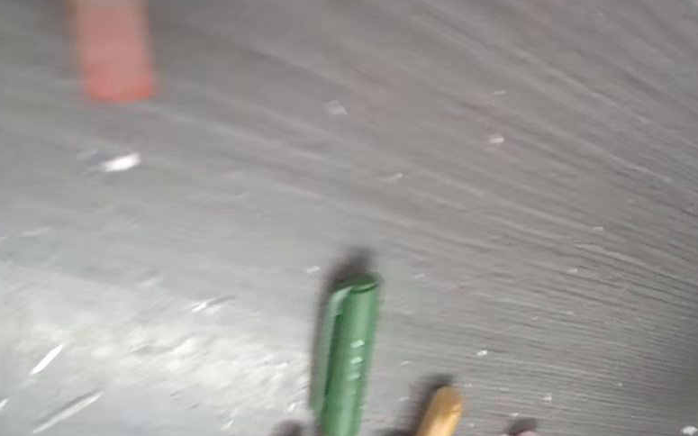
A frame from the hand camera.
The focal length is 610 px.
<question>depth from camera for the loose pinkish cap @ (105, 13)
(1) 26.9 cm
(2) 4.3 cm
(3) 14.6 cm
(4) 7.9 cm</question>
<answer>3</answer>
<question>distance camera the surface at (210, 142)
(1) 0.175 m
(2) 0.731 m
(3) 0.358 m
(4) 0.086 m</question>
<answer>1</answer>
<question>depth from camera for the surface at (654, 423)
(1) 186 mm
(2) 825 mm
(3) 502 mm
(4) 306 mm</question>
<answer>4</answer>
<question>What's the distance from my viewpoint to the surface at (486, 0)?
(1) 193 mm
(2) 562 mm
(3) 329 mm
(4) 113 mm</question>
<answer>1</answer>
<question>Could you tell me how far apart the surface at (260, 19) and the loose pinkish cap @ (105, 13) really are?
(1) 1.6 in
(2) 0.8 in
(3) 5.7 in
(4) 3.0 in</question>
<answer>1</answer>
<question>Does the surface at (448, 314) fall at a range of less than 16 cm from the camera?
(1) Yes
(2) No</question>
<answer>2</answer>
